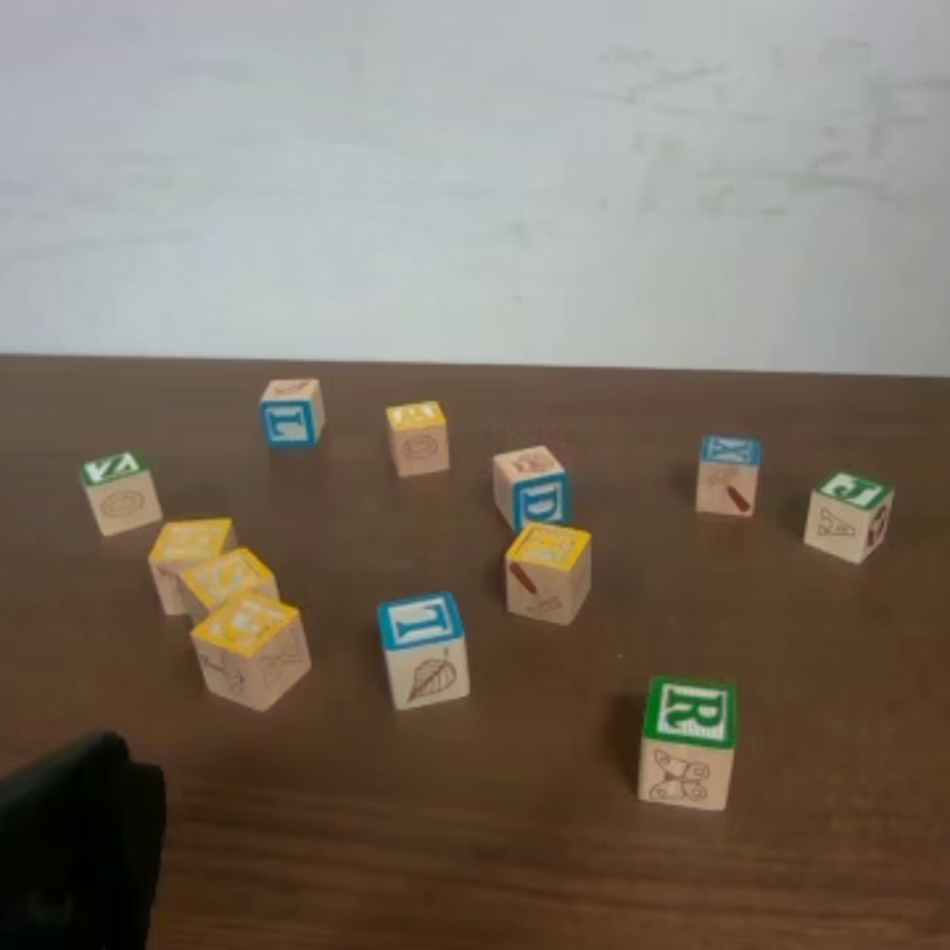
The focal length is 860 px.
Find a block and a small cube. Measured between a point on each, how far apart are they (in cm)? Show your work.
Block: pixel (690, 727), depth ~ 28.4 cm
Small cube: pixel (848, 515), depth ~ 40.7 cm
Gap in the image plane ~ 11.4 cm
Depth gap = 40.7 - 28.4 = 12.3 cm
Total distance = sqrt(gap in the image plane**2 + depth gap**2) = sqrt(11.4**2 + 12.3**2) = 16.8 cm
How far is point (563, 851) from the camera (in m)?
0.279
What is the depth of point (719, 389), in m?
0.590
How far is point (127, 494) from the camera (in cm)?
44.1
